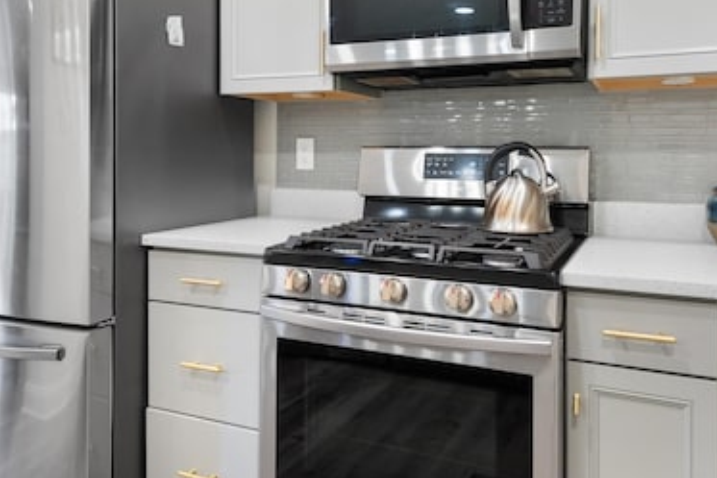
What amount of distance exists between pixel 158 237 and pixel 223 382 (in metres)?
0.50

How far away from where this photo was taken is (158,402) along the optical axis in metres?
2.08

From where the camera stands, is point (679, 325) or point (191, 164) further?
point (191, 164)

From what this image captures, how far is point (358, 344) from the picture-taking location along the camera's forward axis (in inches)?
64.2

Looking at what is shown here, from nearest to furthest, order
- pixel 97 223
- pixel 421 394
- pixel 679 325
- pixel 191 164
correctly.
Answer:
pixel 679 325
pixel 421 394
pixel 97 223
pixel 191 164

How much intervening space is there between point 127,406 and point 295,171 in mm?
1076

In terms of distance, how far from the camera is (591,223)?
6.56 feet

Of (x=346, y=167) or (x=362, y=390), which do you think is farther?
(x=346, y=167)

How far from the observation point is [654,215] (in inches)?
75.5

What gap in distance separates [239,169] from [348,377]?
45.1 inches

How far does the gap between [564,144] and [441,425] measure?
1.05 meters

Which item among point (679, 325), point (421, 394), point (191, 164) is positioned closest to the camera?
point (679, 325)

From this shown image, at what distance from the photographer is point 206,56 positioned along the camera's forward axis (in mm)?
2259

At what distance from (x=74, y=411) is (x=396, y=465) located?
0.97 meters

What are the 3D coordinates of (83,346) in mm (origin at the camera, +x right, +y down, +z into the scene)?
(-795, 307, 1895)

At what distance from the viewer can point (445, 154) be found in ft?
7.13

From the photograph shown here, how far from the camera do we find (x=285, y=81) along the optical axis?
2.17m

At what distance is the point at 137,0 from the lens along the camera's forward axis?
1.93 m

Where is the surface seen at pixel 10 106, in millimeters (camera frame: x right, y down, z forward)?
(-1045, -406, 1914)

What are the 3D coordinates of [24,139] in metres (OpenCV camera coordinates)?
(-0.99, -0.30, 1.90)

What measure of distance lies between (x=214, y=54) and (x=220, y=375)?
1.16 metres

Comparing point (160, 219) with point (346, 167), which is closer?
point (160, 219)

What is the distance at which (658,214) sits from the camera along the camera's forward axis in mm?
1914
